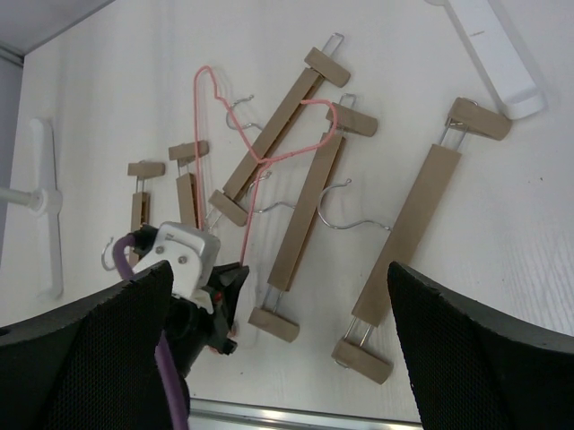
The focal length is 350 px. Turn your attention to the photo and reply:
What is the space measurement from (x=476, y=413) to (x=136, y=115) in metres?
0.63

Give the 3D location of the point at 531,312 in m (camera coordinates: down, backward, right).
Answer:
(0.081, -0.299, 0.211)

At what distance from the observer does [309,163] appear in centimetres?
42.1

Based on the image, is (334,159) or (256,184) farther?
(256,184)

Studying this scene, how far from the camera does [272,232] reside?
430mm

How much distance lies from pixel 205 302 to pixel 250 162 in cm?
22.5

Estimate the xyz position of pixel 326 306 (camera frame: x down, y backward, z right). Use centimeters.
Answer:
(9.7, -38.4, 4.3)

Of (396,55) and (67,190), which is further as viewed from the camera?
(67,190)

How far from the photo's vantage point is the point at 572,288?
289 mm

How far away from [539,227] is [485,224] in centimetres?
4.2

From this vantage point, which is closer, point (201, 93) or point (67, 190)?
point (201, 93)

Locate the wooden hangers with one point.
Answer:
[408, 224]

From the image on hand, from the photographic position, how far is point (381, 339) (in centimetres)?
35.2

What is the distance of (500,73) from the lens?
12.76 inches

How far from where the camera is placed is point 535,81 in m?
0.32

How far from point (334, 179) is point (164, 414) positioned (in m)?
0.28

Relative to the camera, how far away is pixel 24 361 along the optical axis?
0.07 meters

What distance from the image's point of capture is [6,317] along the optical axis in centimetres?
67.8
